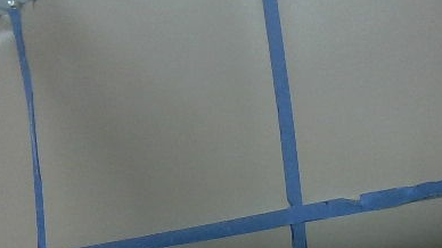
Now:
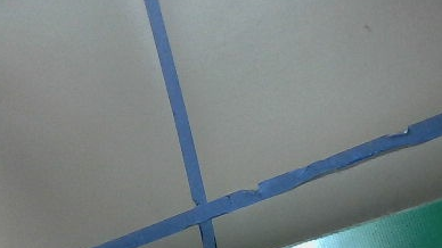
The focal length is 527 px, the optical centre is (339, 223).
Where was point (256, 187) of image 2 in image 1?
[358, 197]
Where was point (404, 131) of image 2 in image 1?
out of view
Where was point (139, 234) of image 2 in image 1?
[226, 225]
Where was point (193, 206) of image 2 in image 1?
[286, 206]
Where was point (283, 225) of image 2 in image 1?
[381, 242]
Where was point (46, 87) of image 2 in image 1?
[145, 60]
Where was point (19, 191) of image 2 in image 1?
[105, 161]
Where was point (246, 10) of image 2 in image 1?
[371, 14]
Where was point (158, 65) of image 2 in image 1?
[268, 56]
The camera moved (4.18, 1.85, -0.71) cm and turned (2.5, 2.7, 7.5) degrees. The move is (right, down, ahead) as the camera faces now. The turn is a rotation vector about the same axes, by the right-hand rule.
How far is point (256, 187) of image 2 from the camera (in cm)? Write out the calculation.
In image 1: (358, 197)
Lens distortion: small
Corrected for the turn = (358, 197) rotated by (-2.5, -2.7, -7.5) degrees = (331, 219)
Shift in x = 331 - 256 = 75 px
Pixels from centre = 331 - 339 = -8 px
Depth = (focal length * move right - pixels from centre * move ahead) / shift = (527 * 4.18 - (-8) * (-0.71)) / 75 = (2202.86 - 5.68) / 75 = 2197.18 / 75 = 29.3 cm
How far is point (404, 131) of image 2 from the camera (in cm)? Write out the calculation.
In image 1: out of view, so can't triangulate
Depth: about 25.6 cm
